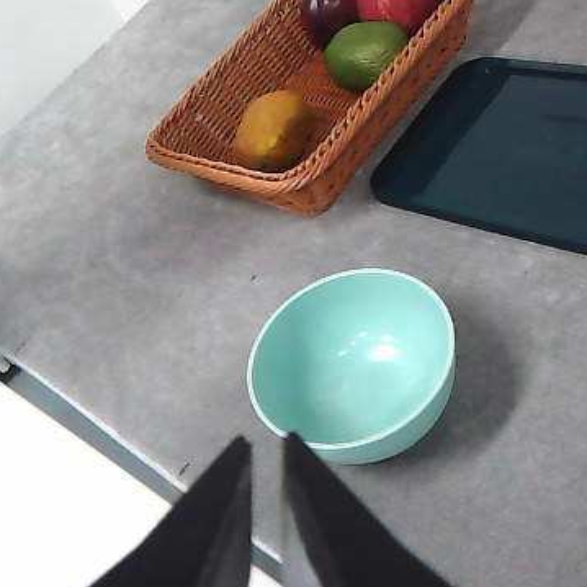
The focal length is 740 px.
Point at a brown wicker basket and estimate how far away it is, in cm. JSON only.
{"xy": [273, 56], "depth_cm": 68.9}
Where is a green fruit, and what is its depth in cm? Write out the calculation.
Location: (360, 48)
Edge pixels: (335, 81), (386, 21)
Span in pixels = √((386 − 335)² + (81 − 21)²) = 79 px
Real span ≈ 6.2 cm
Distance from the camera = focal length × real span ÷ span in pixels = 740 × 6.2 ÷ 79 = 58.1 cm
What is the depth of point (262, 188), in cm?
53.2
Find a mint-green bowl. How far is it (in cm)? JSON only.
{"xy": [350, 367], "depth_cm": 46.7}
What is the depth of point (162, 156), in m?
0.61
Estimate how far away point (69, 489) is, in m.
0.50
